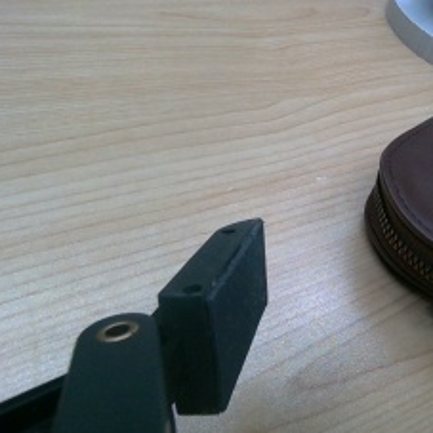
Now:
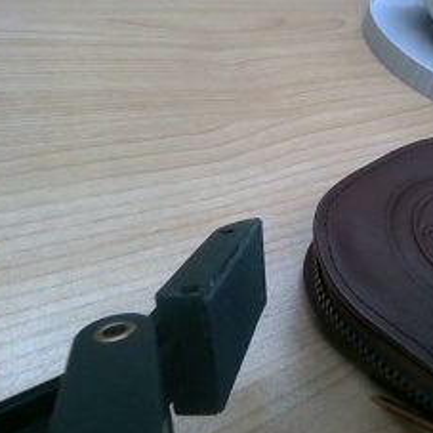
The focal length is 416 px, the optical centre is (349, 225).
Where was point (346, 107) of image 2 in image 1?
[380, 85]
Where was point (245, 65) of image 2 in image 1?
[286, 50]
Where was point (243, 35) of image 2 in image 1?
[280, 24]
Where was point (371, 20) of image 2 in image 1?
[395, 7]
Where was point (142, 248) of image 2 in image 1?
[222, 204]
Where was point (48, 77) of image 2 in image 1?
[117, 63]
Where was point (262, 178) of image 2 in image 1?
[315, 146]
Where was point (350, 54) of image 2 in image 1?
[378, 39]
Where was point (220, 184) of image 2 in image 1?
[280, 151]
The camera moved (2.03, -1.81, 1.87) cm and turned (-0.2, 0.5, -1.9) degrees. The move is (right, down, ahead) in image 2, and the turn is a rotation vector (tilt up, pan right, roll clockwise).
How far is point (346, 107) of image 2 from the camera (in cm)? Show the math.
Same point in image 1: (380, 85)
Lens distortion: small
With the camera's turn undone = (380, 85) rotated by (0.2, -0.5, 1.9) degrees = (381, 85)
Disparity in x = 381 − 346 = 35 px
Pixels from centre = 381 − 349 = 32 px
Depth = (focal length × move right − pixels from centre × move ahead) / disparity = (416 × 2.03 − 32 × 1.87) / 35 = (844.48 − 59.84) / 35 = 784.64 / 35 = 22.4 cm
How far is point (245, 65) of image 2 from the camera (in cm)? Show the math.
Same point in image 1: (286, 50)
Lens distortion: small
With the camera's turn undone = (286, 50) rotated by (0.2, -0.5, 1.9) degrees = (288, 46)
Disparity in x = 288 − 245 = 43 px
Pixels from centre = 288 − 349 = -61 px
Depth = (focal length × move right − pixels from centre × move ahead) / disparity = (416 × 2.03 − (-61) × 1.87) / 43 = (844.48 − (-114.07)) / 43 = 958.55 / 43 = 22.3 cm
